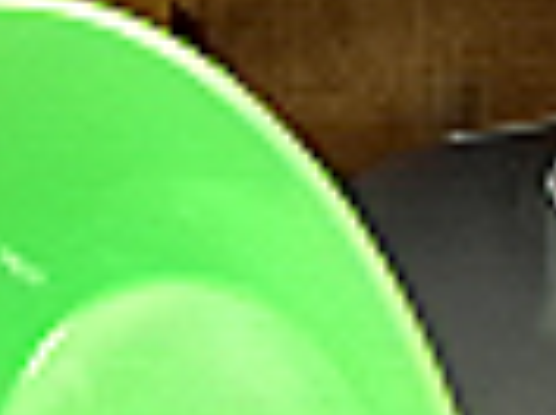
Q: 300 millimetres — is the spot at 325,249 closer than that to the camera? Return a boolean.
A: True
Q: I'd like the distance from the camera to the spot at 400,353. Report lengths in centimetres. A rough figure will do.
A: About 12 centimetres
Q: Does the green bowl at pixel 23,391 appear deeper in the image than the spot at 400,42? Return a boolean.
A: False
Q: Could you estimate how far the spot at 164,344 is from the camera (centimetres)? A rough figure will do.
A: About 18 centimetres
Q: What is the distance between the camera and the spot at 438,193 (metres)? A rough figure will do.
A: About 0.57 metres
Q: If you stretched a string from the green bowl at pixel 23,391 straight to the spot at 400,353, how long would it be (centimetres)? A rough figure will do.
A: About 11 centimetres
